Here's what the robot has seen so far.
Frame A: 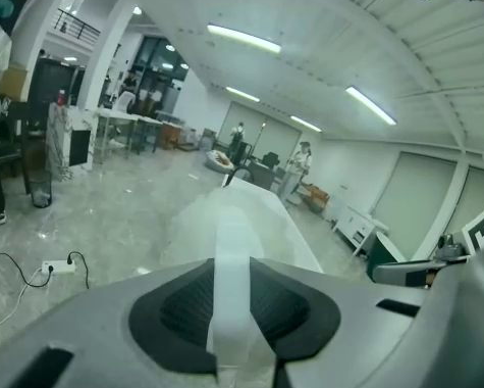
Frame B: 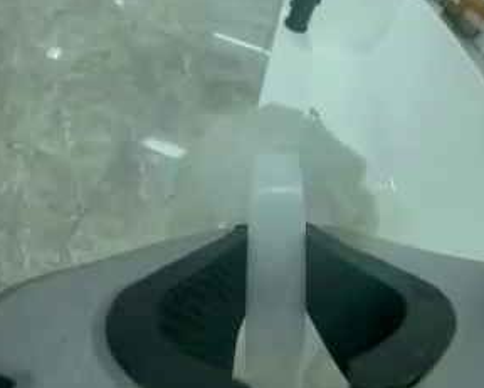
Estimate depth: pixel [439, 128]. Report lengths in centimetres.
72
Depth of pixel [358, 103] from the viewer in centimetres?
100
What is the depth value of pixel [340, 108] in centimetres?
97
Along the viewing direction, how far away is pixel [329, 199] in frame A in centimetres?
459
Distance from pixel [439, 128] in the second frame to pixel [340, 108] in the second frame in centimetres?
40
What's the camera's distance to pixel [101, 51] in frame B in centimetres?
94
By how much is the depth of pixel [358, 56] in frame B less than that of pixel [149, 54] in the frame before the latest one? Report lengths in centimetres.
340
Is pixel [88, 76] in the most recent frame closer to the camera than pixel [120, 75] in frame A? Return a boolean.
true
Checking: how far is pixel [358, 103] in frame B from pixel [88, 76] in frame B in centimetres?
116
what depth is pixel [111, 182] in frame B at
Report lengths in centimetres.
79
